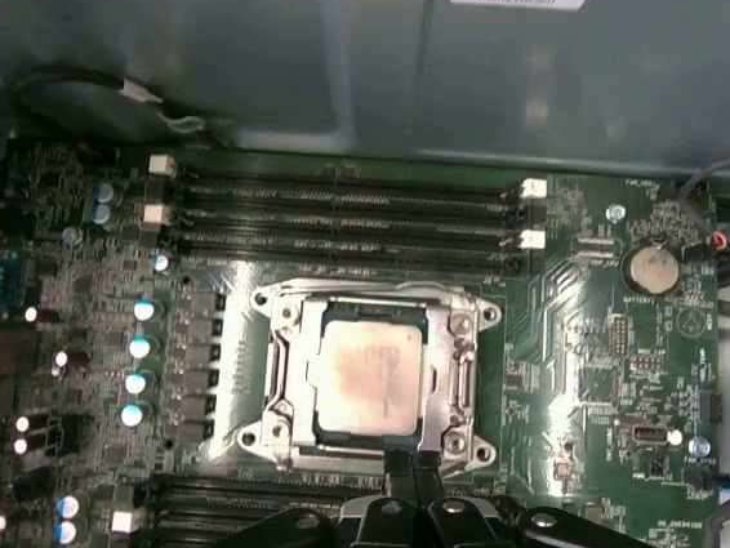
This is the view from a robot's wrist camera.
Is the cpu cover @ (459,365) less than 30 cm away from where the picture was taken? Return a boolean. True
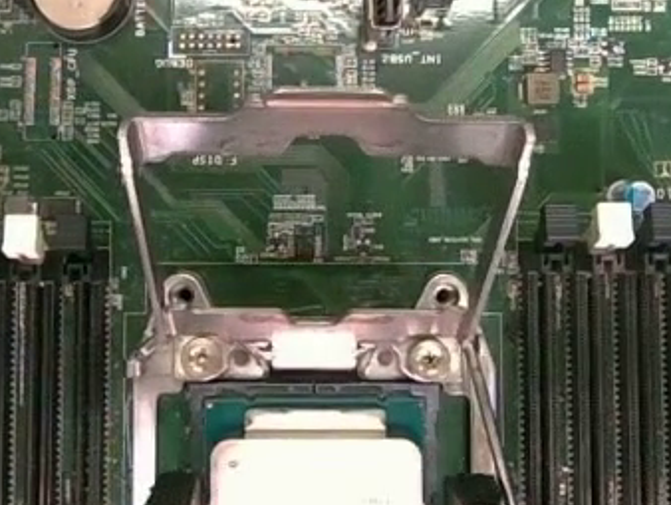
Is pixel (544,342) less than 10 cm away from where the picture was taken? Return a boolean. False
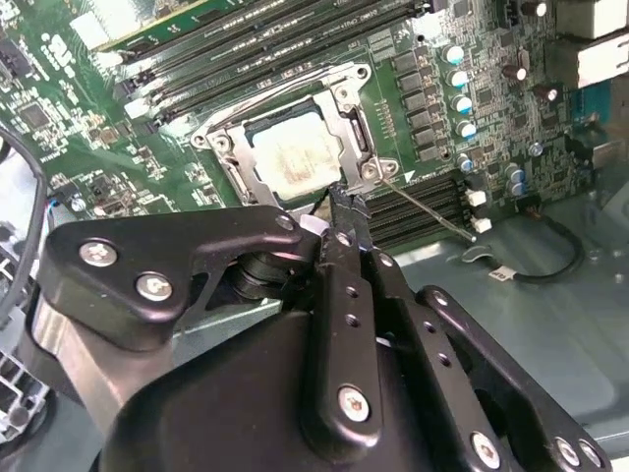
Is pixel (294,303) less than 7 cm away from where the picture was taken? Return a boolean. False
